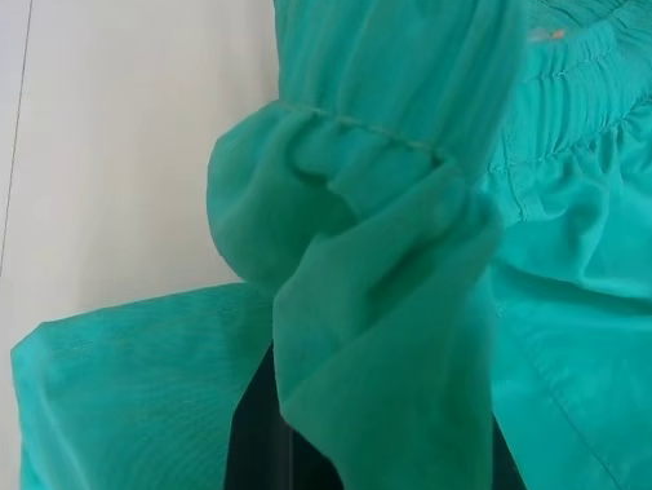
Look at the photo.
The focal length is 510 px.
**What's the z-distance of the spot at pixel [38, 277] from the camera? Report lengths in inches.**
8.0

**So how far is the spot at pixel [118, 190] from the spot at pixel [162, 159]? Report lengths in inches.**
0.9

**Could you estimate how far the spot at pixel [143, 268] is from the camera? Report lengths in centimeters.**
19.8

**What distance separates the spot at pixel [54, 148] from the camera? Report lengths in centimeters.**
23.5

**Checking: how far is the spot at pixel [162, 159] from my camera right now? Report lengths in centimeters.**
22.3

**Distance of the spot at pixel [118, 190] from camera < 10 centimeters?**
no

